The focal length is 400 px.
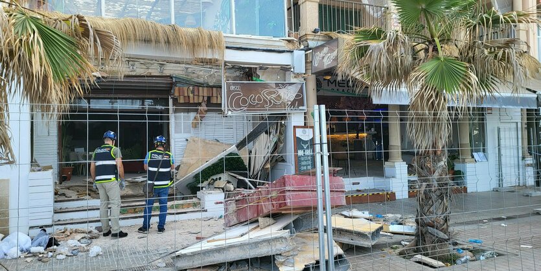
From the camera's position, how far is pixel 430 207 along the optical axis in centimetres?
600

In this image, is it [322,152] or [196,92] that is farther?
[196,92]

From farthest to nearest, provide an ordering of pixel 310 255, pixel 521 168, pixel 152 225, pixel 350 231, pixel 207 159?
pixel 521 168 > pixel 207 159 > pixel 152 225 > pixel 350 231 > pixel 310 255

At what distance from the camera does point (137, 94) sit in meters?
11.1

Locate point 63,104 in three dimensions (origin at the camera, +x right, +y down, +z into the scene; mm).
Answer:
(-2228, -338, 4328)

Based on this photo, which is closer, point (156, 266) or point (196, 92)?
point (156, 266)

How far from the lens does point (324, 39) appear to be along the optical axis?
1144cm

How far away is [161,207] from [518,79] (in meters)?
6.50

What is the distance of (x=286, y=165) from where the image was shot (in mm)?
11148

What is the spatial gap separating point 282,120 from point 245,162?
159 centimetres

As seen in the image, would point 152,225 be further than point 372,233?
Yes

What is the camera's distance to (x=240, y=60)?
10445 mm

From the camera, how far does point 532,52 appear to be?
13430mm

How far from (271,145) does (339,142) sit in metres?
6.90

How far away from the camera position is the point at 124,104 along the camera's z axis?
1127 cm

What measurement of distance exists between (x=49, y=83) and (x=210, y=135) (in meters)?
7.46

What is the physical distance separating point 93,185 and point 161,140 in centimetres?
337

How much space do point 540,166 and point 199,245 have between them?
13739 millimetres

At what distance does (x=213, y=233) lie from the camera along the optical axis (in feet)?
25.7

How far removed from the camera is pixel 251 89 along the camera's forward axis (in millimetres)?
10703

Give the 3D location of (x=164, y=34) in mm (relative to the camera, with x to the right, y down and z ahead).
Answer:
(-2469, -2342, 9359)

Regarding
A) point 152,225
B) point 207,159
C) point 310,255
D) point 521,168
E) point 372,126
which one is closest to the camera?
point 310,255

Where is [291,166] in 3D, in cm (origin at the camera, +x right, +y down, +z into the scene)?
(58, 83, 1086)
